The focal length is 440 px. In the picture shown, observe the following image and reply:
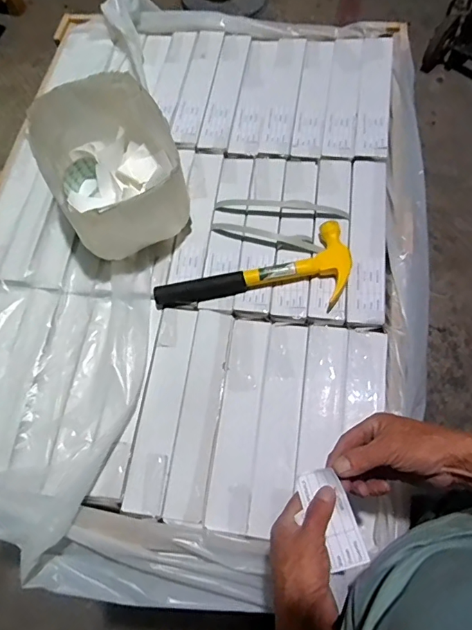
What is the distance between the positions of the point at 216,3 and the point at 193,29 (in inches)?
60.95

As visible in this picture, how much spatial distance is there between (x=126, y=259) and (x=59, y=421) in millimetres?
287

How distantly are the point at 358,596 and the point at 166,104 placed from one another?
884 millimetres

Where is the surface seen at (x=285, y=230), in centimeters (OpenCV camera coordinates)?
(8.7, -14.9, 78.3)

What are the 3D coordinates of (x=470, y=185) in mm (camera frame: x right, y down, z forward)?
(935, -516, 1770)

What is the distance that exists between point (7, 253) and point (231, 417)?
495 millimetres

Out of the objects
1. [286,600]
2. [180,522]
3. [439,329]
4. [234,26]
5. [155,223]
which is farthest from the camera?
[439,329]

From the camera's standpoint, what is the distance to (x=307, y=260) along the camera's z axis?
71.7cm

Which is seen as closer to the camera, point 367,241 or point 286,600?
point 286,600

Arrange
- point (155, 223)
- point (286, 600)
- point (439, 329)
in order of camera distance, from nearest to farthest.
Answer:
1. point (286, 600)
2. point (155, 223)
3. point (439, 329)

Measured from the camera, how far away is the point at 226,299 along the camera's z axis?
72.7 cm

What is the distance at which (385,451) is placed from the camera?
0.443 metres

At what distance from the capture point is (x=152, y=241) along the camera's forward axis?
2.450 feet

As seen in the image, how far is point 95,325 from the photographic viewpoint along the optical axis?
0.738m

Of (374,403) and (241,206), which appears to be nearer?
(374,403)

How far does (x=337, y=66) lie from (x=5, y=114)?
1681 mm

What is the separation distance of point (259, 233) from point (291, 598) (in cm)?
53.6

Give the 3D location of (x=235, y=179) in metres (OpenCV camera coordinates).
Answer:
(-0.001, -0.250, 0.823)

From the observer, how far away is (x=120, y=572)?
24.20 inches

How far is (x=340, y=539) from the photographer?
44.2 cm

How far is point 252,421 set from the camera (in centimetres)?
66.1

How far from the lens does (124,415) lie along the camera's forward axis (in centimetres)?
66.5

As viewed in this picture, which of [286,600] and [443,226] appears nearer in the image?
[286,600]
